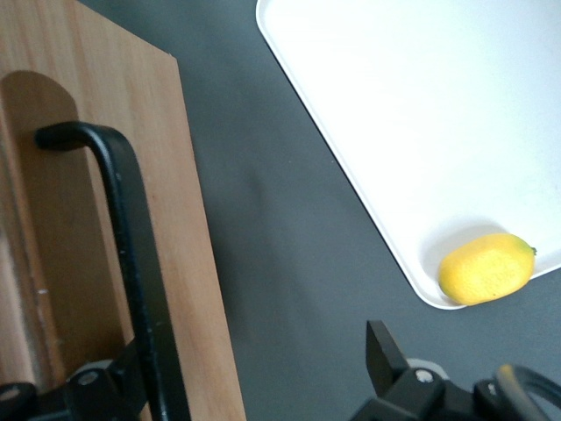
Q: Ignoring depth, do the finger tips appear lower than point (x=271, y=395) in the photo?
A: No.
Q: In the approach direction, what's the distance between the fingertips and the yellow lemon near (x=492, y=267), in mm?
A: 135 millimeters.
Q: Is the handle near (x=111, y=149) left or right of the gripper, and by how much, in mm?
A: Left 46 millimeters.
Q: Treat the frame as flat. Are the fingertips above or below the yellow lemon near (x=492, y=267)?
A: Below.
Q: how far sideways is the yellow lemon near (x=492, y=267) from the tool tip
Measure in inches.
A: Right 7.4 inches.
